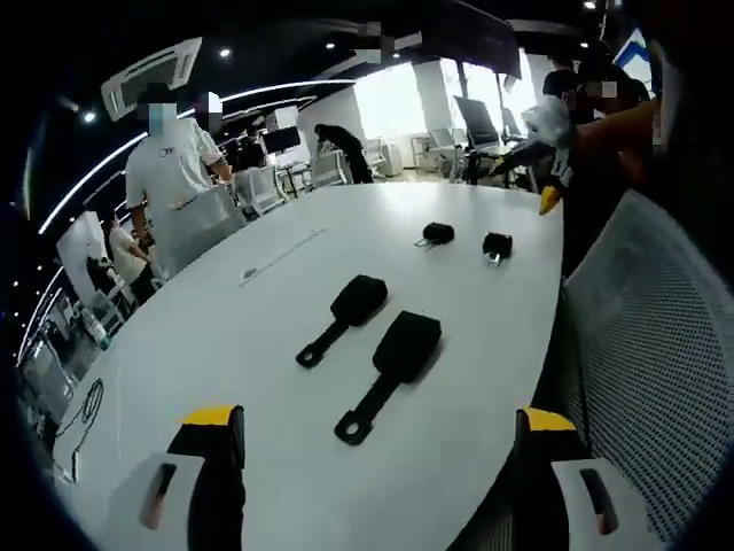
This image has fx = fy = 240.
Guess how far the surface at (508, 327) is from the lens. (Unit: centimeters) Roughly is fine. Answer in JSON.
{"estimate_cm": 27}
Compute the depth of the surface at (487, 475) in camera coordinates. (Unit: centimeters) Roughly is fine. Answer in JSON.
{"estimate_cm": 14}
I'm wondering how far the surface at (481, 281) is from the surface at (233, 263). (Unit: centimeters) Roughly is fine. Answer in JSON.
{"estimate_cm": 67}
